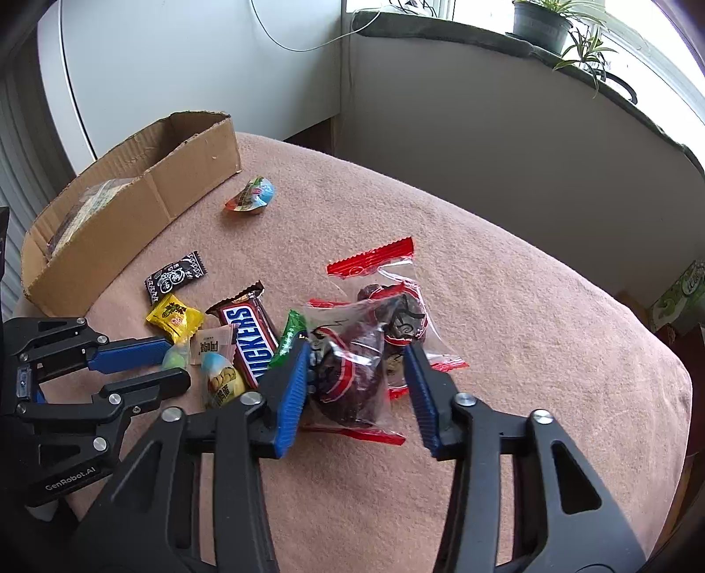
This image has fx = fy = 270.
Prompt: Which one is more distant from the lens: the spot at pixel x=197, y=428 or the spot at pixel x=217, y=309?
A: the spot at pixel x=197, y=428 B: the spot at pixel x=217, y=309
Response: B

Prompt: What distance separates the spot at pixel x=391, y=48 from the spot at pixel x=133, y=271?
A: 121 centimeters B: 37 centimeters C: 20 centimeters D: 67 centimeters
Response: D

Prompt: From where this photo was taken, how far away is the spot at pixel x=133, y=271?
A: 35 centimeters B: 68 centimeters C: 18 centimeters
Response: C

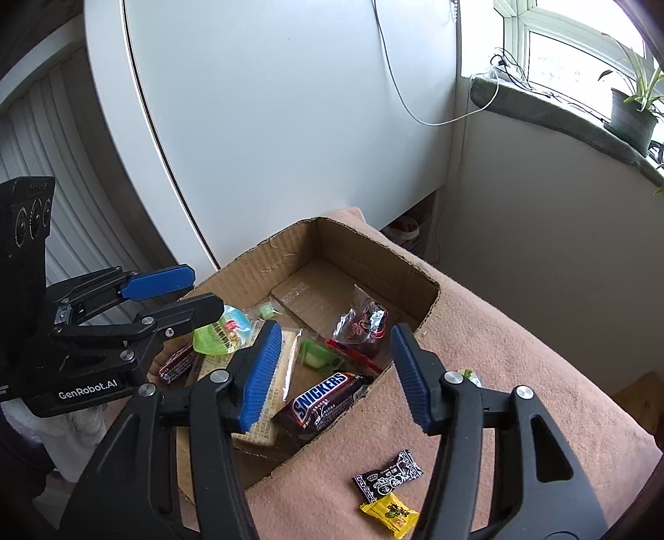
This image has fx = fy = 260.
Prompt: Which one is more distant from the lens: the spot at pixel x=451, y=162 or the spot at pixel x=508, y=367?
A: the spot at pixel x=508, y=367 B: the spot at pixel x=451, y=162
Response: B

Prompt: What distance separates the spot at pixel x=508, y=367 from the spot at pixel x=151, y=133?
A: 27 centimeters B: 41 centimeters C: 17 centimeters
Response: B

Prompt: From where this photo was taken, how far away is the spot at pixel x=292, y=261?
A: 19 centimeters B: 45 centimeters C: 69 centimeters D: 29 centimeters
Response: D

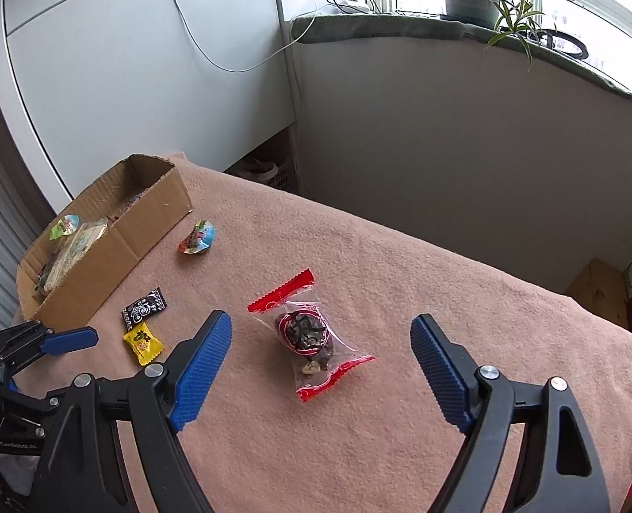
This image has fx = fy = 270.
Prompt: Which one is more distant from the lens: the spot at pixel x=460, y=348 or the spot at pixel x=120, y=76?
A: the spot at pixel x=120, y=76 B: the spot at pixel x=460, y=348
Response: A

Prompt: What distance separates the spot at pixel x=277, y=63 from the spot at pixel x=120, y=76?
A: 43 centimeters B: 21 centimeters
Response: A

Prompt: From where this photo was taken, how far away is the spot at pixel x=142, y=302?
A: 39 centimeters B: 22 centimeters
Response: B

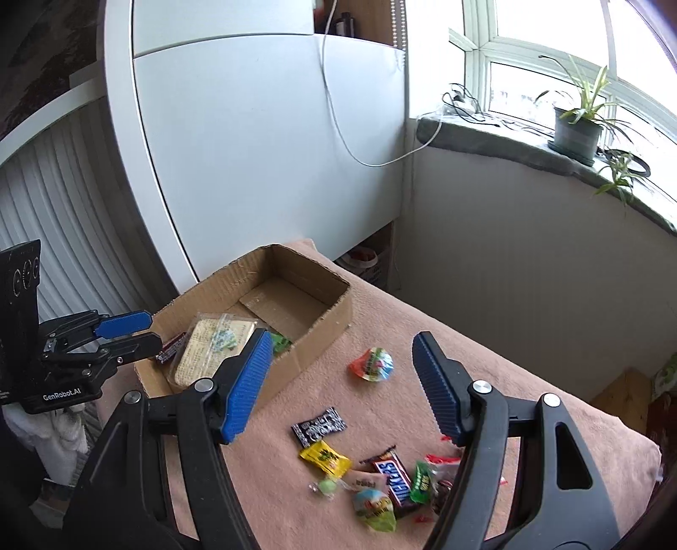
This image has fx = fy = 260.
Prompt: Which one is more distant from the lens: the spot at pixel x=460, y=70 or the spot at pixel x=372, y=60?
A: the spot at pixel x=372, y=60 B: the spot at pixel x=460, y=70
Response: B

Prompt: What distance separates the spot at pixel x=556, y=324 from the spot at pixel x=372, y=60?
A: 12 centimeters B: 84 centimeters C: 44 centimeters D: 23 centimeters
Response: B

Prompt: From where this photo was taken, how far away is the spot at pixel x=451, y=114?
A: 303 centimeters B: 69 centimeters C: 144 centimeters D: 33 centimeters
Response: B

